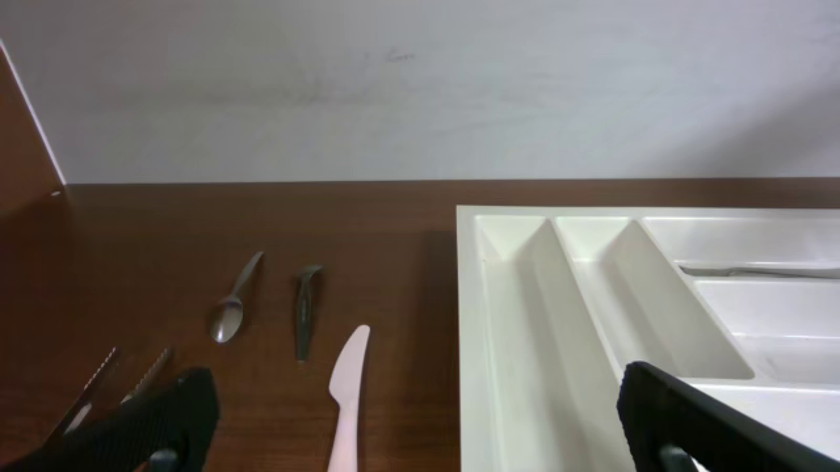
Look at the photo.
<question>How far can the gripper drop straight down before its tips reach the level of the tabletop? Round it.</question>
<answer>Approx. 17 centimetres.</answer>
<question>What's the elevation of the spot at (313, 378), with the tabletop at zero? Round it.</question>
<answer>Approx. 0 centimetres.</answer>
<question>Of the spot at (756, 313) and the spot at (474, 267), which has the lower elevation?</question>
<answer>The spot at (756, 313).</answer>
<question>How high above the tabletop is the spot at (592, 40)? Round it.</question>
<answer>Approx. 18 centimetres.</answer>
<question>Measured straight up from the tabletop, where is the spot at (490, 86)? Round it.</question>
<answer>Approx. 13 centimetres.</answer>
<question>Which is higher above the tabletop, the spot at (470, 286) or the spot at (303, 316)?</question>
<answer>The spot at (470, 286).</answer>
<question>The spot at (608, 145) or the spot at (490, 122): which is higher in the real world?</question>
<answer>The spot at (490, 122).</answer>
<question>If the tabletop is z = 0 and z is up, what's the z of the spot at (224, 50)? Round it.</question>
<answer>Approx. 18 centimetres.</answer>
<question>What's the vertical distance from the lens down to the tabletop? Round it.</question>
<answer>Approx. 25 centimetres.</answer>
